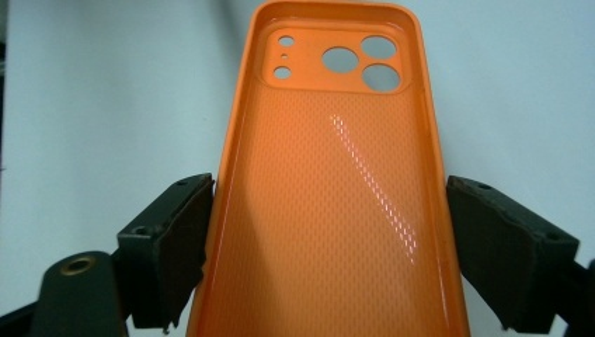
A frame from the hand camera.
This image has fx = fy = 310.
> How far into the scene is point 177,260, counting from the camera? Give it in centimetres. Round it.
7 cm.
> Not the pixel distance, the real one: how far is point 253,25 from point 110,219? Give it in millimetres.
I get 137 mm.
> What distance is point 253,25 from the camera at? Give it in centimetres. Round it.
It's roughly 12 cm from the lens.
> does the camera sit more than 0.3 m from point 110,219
No.
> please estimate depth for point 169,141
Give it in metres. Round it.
It's 0.20 m away.
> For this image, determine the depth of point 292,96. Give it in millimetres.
Approximately 111 mm.
